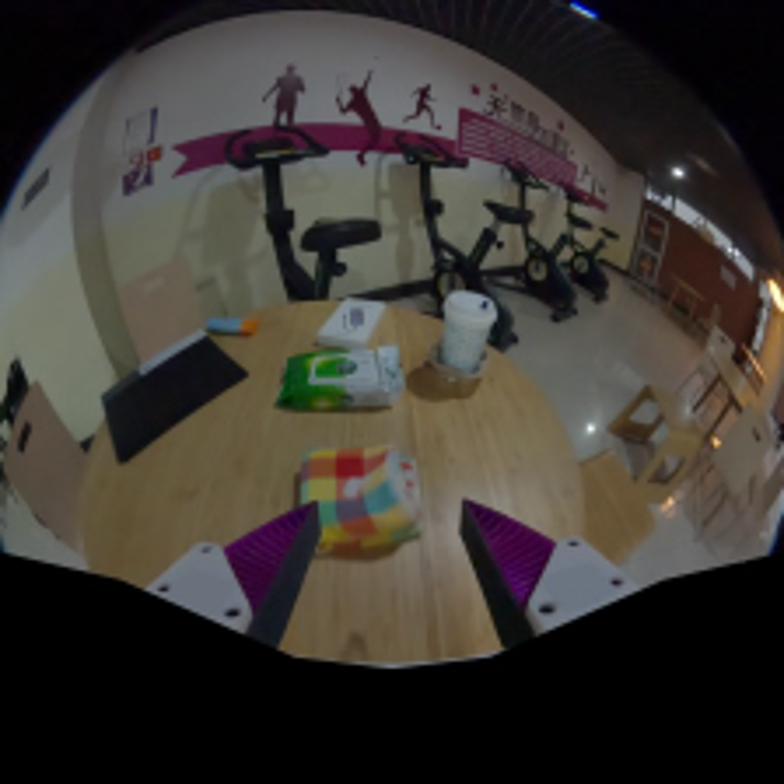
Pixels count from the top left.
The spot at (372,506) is 59 millimetres above the work surface.
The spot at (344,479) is 46 millimetres above the work surface.
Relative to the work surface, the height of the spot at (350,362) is 44 millimetres.
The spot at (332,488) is 45 millimetres above the work surface.
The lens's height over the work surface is 355 millimetres.
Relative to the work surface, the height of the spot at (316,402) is 15 millimetres.
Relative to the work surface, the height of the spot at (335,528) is 42 millimetres.
